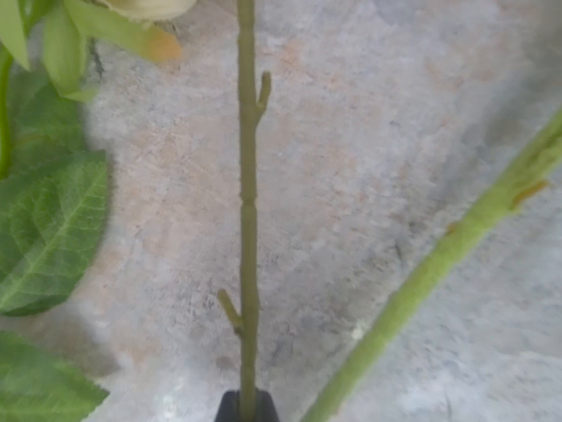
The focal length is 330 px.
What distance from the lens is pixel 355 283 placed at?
10.8cm

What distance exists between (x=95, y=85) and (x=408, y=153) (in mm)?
103

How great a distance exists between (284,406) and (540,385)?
0.08 metres

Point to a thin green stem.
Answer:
[249, 213]

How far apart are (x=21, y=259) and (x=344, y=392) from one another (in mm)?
110

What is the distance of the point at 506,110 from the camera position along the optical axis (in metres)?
0.11

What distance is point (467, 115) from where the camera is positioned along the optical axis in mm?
107

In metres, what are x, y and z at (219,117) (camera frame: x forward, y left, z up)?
(0.106, 0.020, 0.028)

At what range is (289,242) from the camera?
10.7cm

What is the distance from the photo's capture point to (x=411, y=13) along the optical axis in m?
0.11

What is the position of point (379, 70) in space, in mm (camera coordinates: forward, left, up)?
(107, -30, 40)

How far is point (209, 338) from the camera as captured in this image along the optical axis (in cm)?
10.7

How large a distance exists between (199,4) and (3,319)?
0.393 feet

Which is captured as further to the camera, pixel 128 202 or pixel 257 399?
pixel 128 202

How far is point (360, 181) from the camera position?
10.7 centimetres

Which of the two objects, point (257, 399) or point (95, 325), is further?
point (95, 325)

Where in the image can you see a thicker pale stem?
(461, 228)

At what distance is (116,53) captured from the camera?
10.4 cm
